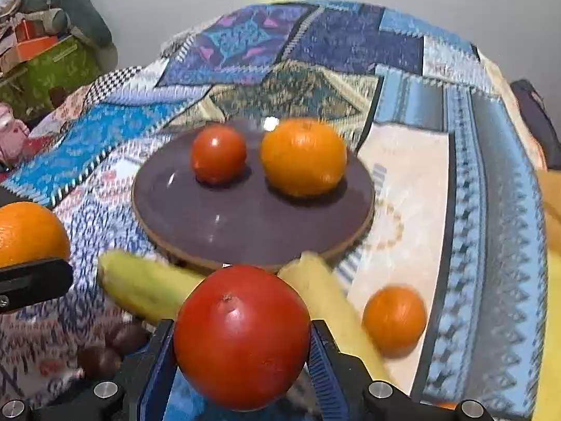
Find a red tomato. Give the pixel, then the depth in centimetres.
[242, 337], 9.2 centimeters

